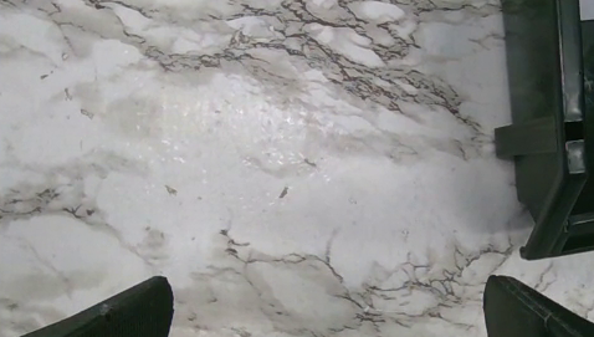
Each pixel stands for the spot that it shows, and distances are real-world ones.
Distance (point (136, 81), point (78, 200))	2.6 inches
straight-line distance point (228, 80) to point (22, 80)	3.8 inches
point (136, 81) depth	10.8 inches
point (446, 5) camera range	10.6 inches
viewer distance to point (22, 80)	10.9 inches
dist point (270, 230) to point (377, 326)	2.9 inches
